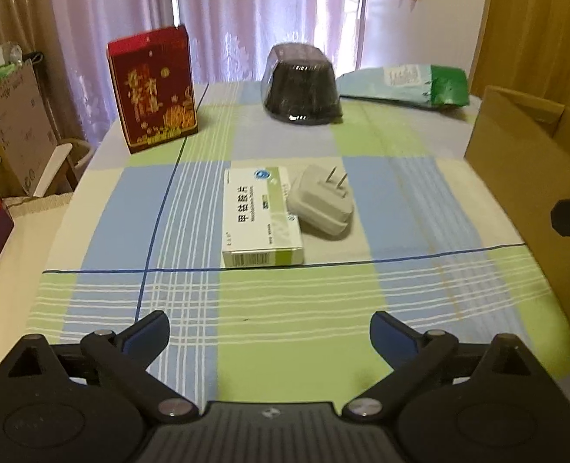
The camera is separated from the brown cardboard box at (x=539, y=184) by 29.0 cm.
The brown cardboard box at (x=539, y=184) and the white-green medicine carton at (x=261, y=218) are 32.3 cm apart.
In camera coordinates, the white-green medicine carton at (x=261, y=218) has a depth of 30.2 cm.
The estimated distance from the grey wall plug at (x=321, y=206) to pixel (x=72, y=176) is 122.2 cm.
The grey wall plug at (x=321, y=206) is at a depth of 29.9 cm.
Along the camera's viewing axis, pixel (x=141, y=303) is 26.0 cm out.
